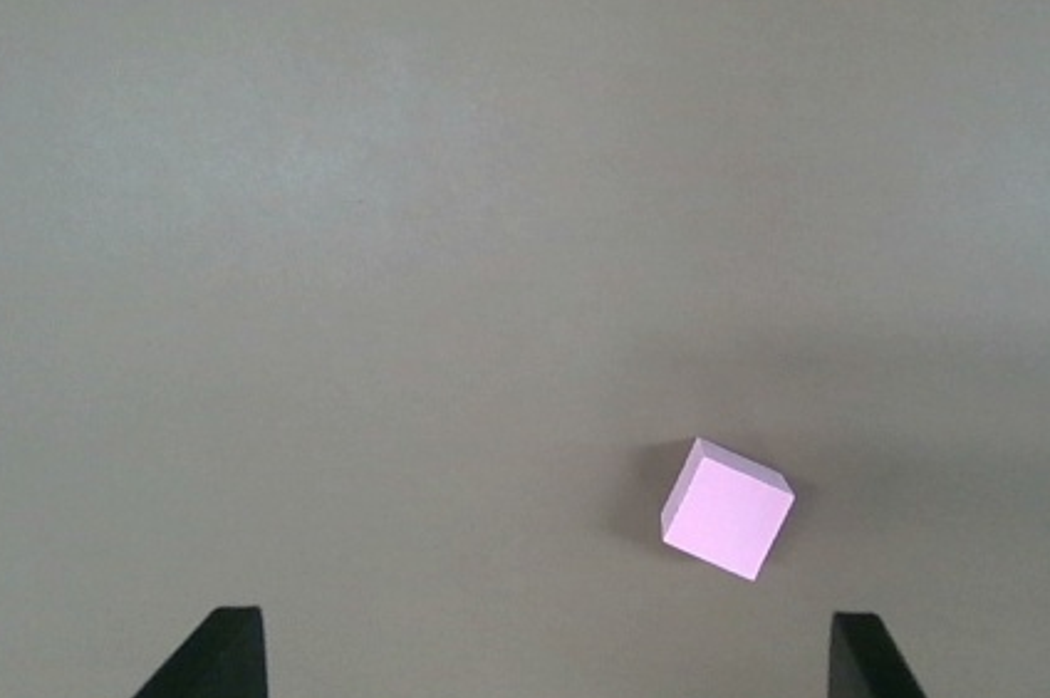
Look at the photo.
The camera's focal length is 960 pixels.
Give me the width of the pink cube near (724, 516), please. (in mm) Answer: Width-wise, the pink cube near (724, 516) comes in at 70 mm.
